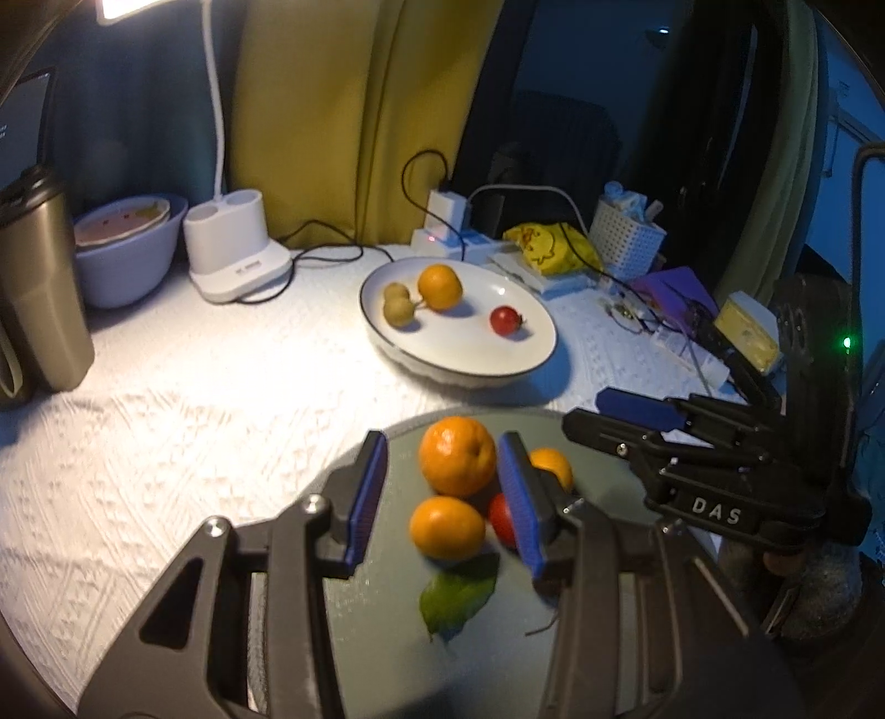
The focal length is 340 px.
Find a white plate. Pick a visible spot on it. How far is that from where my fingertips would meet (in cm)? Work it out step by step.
Where the fingertips would meet: pixel (439, 445), depth ≈ 13.1 cm
White plate: pixel (453, 348), depth ≈ 28.5 cm
Ahead = object depth - fingertip depth = 28.5 - 13.1 = 15.4 cm
Right of the fingertips ≈ 1.2 cm
Down from the fingertips ≈ -4.3 cm
Straight-line distance = sqrt(ahead^2 + right^2 + down^2) = sqrt(15.4^2 + 1.2^2 + (-4.3)^2) = 16.0 cm
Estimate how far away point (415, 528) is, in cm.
14.3
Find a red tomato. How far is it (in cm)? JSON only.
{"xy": [499, 512], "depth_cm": 16.0}
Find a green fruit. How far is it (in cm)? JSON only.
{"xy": [397, 310], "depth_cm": 27.8}
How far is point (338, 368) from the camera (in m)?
0.246
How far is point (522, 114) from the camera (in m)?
0.440
